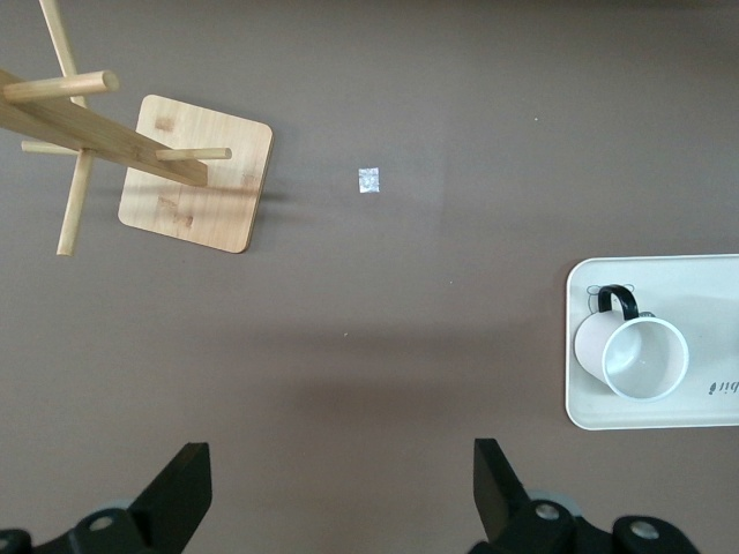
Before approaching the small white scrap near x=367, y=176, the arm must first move zero centimetres to the right and sixteen centimetres up.
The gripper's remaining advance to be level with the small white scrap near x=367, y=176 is forty centimetres.
